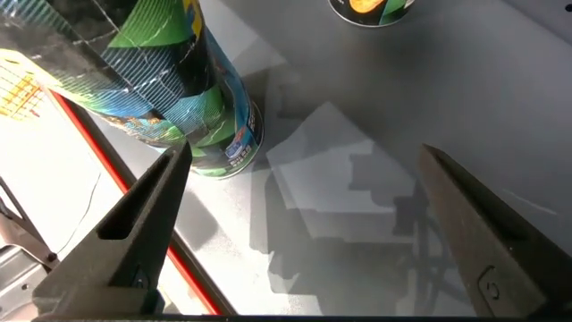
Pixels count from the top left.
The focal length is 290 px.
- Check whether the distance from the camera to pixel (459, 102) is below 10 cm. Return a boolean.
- False
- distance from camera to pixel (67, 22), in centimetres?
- 6.8 cm
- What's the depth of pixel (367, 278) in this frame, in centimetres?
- 18.7 cm
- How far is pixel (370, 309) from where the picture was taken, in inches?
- 7.2 in
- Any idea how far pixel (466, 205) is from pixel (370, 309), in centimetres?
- 12.3 cm
